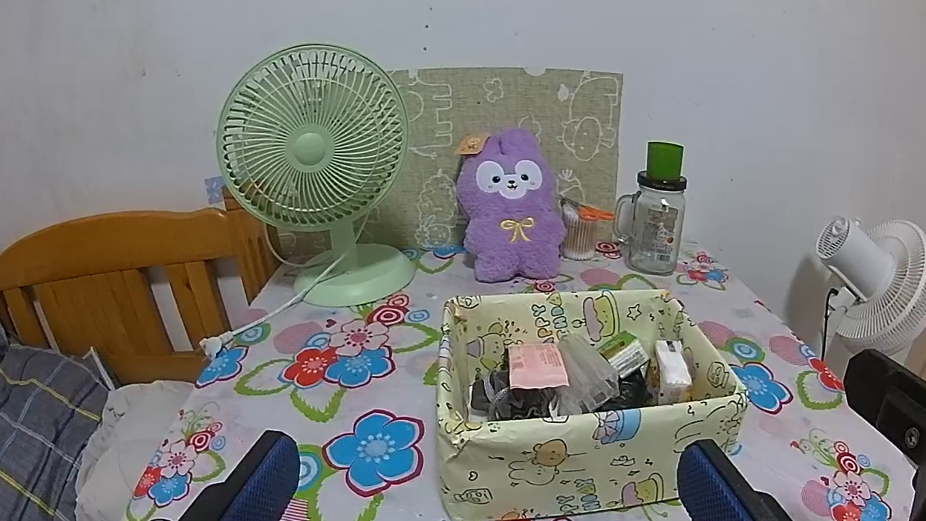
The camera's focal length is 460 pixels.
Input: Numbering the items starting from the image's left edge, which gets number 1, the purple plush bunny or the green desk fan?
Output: the green desk fan
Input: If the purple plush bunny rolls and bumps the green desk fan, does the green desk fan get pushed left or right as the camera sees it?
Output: left
